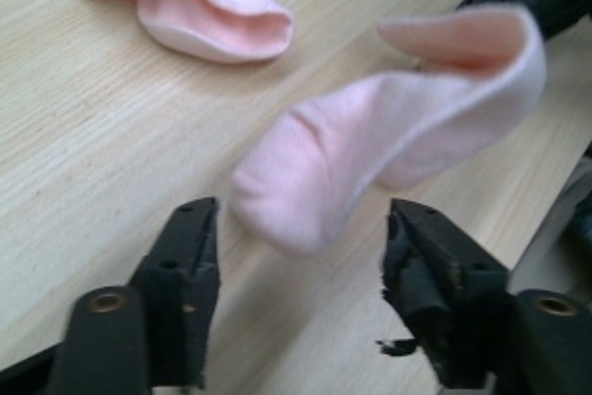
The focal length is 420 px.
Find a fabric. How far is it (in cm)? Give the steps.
Position in the image: (211, 18)
Endpoints: (142, 21), (293, 21)
Size in pixels = 293 - 142 = 151 px
Actual size ~ 5.5 cm
Distance = focal length * actual size / size in pixels = 420 * 5.5 / 151 = 15.3 cm
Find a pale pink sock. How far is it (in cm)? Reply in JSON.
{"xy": [405, 122], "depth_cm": 11.0}
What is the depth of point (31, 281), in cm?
12.0
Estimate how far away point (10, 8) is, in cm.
15.1
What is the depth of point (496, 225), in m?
0.162
